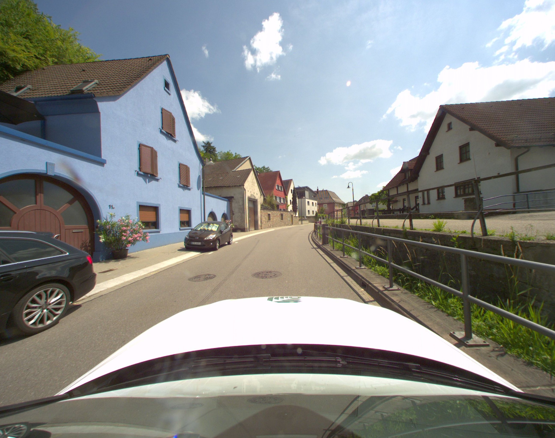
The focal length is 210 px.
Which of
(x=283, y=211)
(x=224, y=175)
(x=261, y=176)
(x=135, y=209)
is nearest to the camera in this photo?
(x=135, y=209)

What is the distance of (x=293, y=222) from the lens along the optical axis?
4398 cm

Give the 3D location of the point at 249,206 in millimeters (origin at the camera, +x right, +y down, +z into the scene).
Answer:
(-4145, -1522, 27365)

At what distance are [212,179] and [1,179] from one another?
71.4ft

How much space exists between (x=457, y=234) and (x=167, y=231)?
43.9ft

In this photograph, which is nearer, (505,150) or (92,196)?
(92,196)

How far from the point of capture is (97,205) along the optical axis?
8.13 metres

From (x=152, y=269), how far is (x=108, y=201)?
172 inches

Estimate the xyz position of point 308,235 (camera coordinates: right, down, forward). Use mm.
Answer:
(2448, 1614, 19121)

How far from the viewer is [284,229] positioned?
3004 cm

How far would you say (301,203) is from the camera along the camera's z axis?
64605 millimetres

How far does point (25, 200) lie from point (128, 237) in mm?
4296

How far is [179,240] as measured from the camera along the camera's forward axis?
13689mm

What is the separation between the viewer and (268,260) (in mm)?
7781

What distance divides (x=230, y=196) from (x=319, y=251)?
17396mm

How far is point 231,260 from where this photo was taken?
25.7ft

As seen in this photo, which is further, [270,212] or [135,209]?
[270,212]

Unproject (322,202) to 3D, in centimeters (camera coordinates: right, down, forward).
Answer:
(1551, -583, 7892)

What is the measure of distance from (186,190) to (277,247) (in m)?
8.39

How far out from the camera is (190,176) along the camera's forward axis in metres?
15.6

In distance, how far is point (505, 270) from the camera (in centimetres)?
309

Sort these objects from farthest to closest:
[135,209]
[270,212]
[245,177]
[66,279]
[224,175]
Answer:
[270,212] → [224,175] → [245,177] → [135,209] → [66,279]

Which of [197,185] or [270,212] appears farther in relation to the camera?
[270,212]
